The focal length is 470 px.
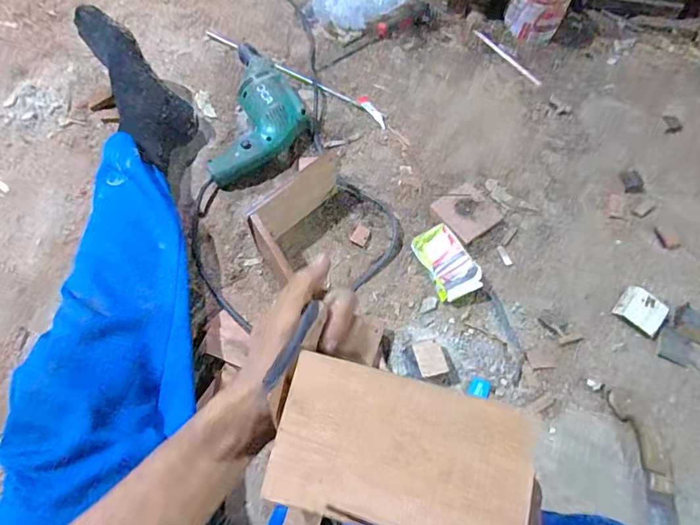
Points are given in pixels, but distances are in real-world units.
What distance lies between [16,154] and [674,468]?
3.377ft

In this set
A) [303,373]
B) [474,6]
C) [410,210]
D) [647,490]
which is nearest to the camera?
[303,373]

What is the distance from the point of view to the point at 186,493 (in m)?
0.297

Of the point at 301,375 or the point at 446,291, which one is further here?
the point at 446,291

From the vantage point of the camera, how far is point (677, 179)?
75.7 centimetres

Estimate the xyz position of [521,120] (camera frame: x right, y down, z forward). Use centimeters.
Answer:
(29.7, -24.7, 81.6)

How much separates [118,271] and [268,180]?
26.4 centimetres

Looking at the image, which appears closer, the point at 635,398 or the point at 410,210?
the point at 635,398

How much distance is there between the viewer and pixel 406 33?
35.79 inches

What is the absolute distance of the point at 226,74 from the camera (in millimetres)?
839

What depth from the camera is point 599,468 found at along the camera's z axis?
54.6cm

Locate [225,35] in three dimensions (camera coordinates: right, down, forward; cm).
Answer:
(-23.2, -42.5, 88.1)

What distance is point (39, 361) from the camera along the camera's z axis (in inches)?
17.42

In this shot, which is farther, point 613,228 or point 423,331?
point 613,228

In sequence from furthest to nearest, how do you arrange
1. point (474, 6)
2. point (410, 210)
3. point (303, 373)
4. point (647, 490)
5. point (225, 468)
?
1. point (474, 6)
2. point (410, 210)
3. point (647, 490)
4. point (225, 468)
5. point (303, 373)

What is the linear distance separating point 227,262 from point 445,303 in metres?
0.301

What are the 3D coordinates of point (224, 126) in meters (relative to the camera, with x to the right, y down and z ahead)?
(-0.206, -0.222, 0.770)

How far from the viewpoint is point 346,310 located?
0.335m

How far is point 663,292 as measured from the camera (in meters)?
0.651

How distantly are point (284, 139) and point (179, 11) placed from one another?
17.10 inches

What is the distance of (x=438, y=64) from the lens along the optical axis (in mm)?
875

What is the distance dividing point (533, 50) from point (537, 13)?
64mm

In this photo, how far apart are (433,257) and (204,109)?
45.1 centimetres
